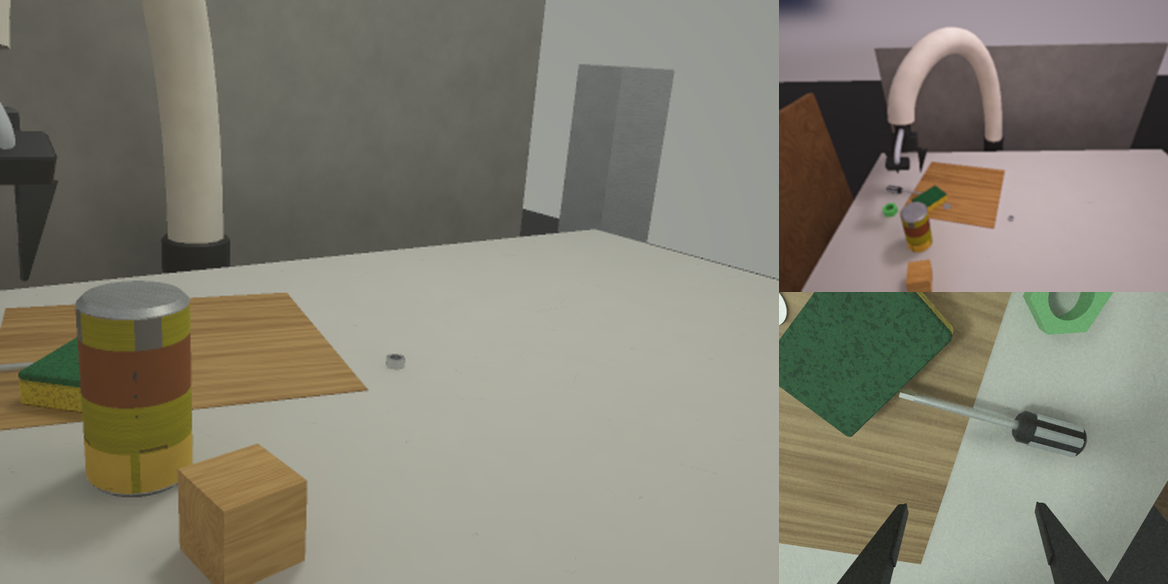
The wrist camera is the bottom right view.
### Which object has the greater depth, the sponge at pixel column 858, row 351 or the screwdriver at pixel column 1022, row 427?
the screwdriver

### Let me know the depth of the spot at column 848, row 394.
15.8 cm

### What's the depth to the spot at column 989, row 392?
19.1 cm

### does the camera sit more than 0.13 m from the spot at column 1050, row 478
yes

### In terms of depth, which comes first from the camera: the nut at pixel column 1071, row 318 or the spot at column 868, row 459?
the nut at pixel column 1071, row 318

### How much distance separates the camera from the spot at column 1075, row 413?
20.2 cm

